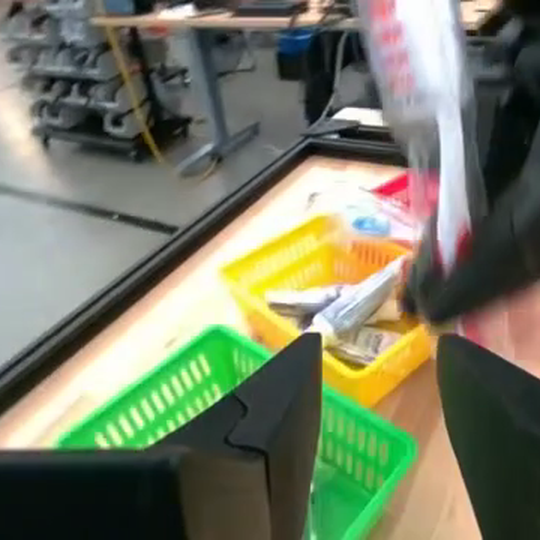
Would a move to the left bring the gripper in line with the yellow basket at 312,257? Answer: Yes
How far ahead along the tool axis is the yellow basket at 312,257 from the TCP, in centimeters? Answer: About 29.1 cm
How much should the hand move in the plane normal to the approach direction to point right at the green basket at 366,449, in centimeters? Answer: 0.4 cm right; 11.6 cm down
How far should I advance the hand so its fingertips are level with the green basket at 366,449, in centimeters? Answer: About 10.9 cm
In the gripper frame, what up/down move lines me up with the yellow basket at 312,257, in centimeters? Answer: 7.0 cm down
